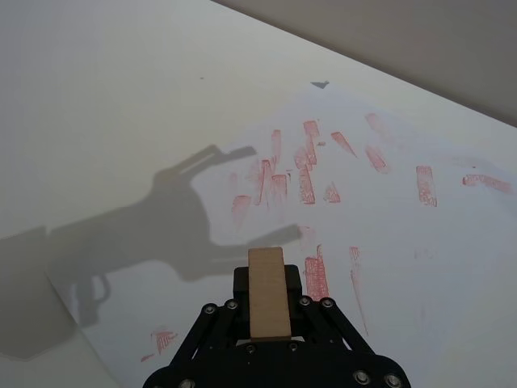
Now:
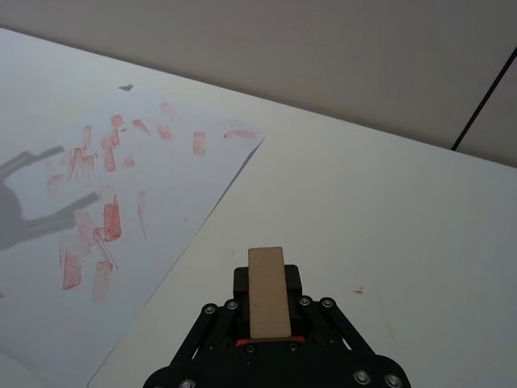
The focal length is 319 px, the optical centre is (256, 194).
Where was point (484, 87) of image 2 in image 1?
out of view
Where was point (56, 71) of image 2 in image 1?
[238, 49]
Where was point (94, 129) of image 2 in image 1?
[284, 136]
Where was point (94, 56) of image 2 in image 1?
[280, 36]
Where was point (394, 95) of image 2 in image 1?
out of view
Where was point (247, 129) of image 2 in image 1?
[496, 176]
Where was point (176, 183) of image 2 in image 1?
[399, 245]
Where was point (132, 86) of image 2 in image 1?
[327, 82]
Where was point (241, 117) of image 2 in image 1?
[484, 154]
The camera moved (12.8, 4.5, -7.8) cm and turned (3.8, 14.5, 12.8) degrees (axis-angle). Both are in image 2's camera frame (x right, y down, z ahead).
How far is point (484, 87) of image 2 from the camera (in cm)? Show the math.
In image 1: out of view, so can't triangulate
Depth ~ 31.4 cm
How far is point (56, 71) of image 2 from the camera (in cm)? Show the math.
In image 1: (238, 49)
Lens distortion: small
Corrected for the turn = (238, 49) rotated by (-3.8, -14.5, -12.8) degrees = (125, 83)
Shift in x = 125 - 56 = 69 px
Pixels from centre = 125 - 256 = -131 px
Depth = (focal length * move right - pixels from centre * move ahead) / shift = (319 * 12.8 - (-131) * (-7.8)) / 69 = (4083.2 - 1021.8) / 69 = 3061.4 / 69 = 44.4 cm
